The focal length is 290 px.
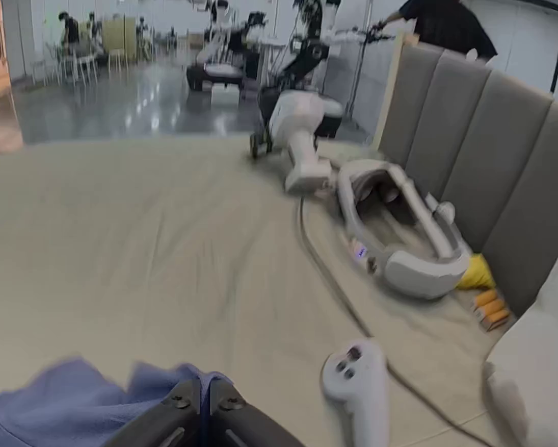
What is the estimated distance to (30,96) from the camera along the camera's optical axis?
320.5 centimetres

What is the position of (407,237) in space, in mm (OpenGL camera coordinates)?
(232, -19, -496)

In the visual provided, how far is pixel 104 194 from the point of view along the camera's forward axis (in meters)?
0.459

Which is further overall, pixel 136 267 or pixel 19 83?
pixel 19 83

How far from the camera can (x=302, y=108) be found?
21.67 inches

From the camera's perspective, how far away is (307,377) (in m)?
0.273

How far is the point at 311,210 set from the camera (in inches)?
20.96

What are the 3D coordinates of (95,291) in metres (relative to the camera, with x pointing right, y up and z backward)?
(-0.220, -0.079, -0.291)

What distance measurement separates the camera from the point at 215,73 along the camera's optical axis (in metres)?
3.224

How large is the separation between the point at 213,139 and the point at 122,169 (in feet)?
0.935

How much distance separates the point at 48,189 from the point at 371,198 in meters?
0.640

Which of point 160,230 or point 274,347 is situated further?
point 160,230

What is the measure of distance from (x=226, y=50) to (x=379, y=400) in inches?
169.08

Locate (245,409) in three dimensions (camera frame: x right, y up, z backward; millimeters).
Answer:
(-8, -58, -78)

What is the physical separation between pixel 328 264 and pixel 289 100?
0.333 m

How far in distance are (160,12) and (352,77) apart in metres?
4.442

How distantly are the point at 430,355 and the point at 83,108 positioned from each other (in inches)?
142.32

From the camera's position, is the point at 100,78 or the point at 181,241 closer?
the point at 181,241

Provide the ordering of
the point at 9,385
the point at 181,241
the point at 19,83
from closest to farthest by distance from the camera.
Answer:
1. the point at 9,385
2. the point at 181,241
3. the point at 19,83

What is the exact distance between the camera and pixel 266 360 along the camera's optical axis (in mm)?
279

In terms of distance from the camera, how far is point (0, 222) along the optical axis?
1.110 feet

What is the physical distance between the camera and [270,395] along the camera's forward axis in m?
0.250

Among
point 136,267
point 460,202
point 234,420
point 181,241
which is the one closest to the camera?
point 234,420
